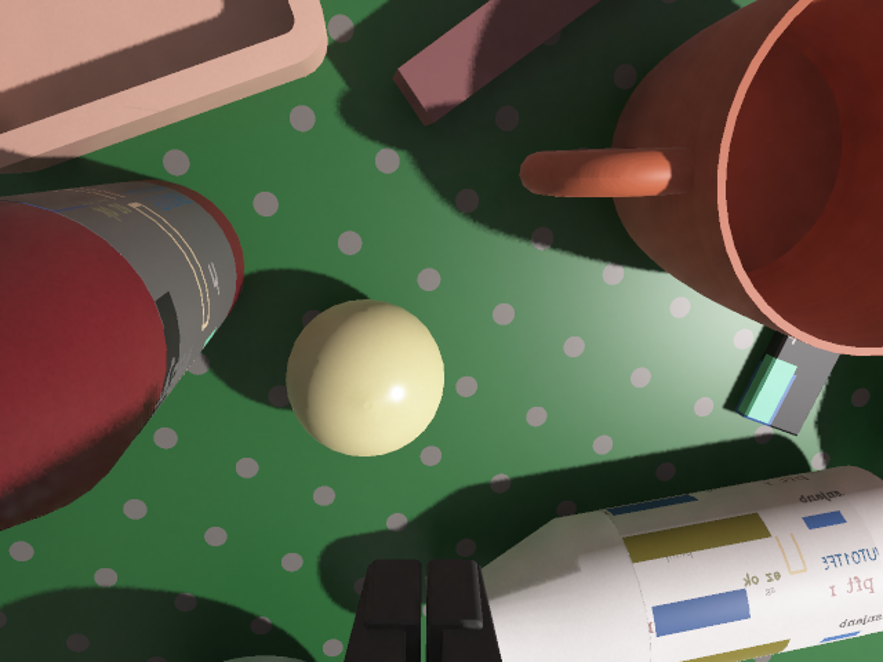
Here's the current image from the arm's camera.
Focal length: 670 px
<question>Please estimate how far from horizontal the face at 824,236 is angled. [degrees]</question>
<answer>81 deg.</answer>
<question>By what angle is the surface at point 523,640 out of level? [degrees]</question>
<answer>26 deg.</answer>
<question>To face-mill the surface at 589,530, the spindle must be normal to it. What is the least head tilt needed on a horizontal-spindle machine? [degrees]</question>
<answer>4 deg.</answer>
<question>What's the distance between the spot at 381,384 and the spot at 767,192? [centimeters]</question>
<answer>13.1 cm.</answer>
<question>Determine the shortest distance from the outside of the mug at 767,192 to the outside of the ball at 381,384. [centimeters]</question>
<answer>4.5 cm.</answer>
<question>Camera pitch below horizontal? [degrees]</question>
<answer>73 deg.</answer>
